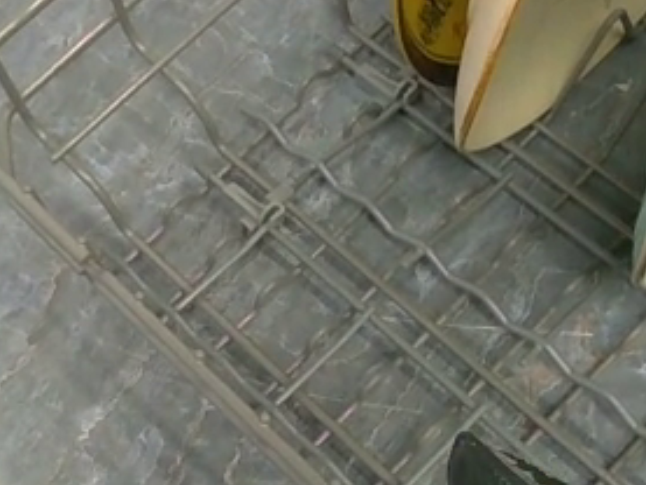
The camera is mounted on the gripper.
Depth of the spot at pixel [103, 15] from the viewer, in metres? 0.466 metres.
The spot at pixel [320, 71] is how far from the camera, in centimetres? 44.1 centimetres.
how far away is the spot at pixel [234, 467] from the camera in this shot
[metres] 0.365 metres.
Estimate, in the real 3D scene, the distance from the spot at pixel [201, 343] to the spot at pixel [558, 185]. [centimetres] 16.5 centimetres.
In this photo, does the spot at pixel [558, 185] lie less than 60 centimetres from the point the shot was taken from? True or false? True.
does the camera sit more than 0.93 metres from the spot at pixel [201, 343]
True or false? False.
